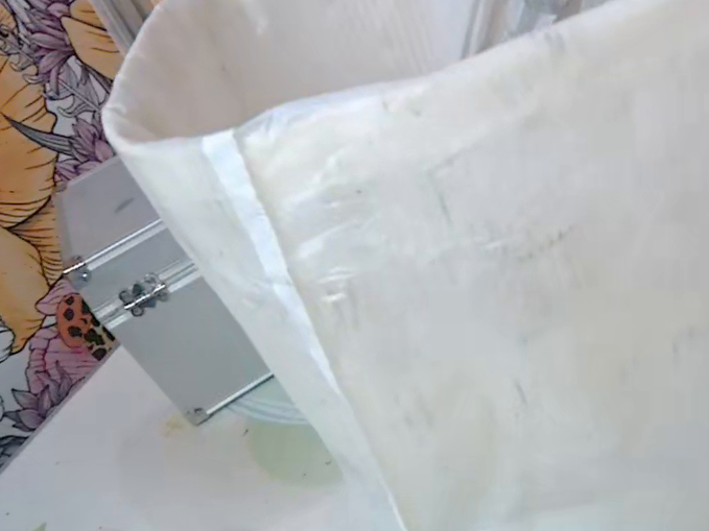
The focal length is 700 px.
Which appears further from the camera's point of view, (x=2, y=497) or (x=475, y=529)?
(x=2, y=497)

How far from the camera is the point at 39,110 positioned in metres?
0.774

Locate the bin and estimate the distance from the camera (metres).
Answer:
(560, 319), 0.207 metres

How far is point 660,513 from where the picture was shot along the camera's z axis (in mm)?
232

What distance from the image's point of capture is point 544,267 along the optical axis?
0.659 feet

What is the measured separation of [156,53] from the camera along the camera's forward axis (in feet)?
1.042

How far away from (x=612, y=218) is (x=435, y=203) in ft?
0.166

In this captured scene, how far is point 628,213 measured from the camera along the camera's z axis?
193 mm

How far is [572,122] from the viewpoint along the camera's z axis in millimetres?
186

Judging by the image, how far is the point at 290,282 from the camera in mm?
214

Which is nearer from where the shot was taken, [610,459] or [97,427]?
[610,459]

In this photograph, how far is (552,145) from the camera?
0.188 meters

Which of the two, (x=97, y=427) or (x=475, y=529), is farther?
(x=97, y=427)

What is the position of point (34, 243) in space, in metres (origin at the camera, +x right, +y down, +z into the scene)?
(-0.292, -0.011, 0.768)

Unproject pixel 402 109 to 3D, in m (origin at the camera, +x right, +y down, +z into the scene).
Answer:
(0.014, -0.037, 0.191)

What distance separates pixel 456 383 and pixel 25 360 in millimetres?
639

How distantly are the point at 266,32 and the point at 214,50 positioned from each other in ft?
0.130

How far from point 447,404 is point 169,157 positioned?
105 millimetres
